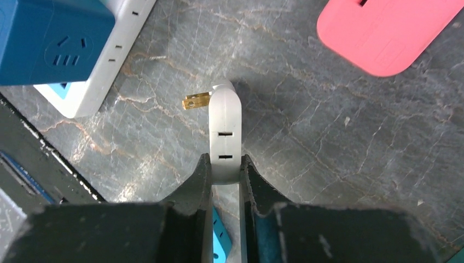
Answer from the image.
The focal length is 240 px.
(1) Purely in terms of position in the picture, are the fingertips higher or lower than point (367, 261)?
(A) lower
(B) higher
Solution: B
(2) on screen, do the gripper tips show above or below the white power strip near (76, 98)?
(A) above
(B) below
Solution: B
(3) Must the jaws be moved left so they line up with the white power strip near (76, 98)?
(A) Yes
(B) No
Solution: A
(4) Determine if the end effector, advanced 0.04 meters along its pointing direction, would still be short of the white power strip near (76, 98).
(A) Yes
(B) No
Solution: A
